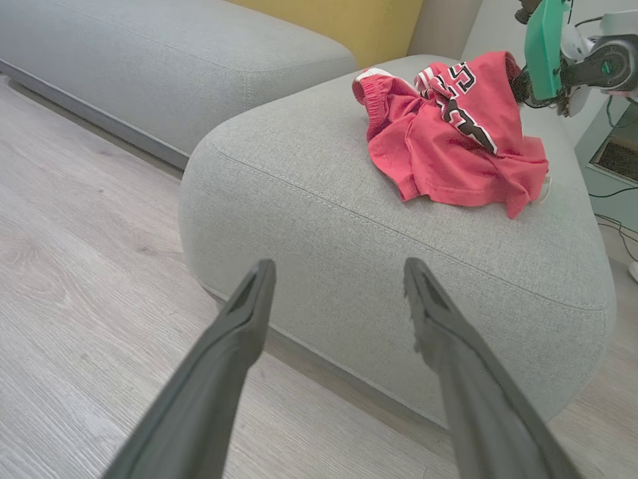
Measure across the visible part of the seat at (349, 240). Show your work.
Physical size ≈ 54.0 cm
Edges: (178, 209), (615, 290)
Size in pixels = √((615 − 178)² + (290 − 209)²) = 444 px
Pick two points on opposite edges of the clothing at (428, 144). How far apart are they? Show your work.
Physical size ≈ 16.5 cm
Edges: (368, 153), (522, 132)
Size in pixels = √((522 − 368)² + (153 − 132)²) = 155 px
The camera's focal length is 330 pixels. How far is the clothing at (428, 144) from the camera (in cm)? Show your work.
Distance from the camera = focal length × physical size / size in pixels = 330 × 16.5 / 155 = 35.1 cm
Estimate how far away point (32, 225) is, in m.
0.652
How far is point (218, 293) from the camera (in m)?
0.485
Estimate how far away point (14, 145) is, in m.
0.836
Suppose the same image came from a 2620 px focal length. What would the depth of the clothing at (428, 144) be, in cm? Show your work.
Distance from the camera = focal length × physical size / size in pixels = 2620 × 16.5 / 155 = 278.9 cm
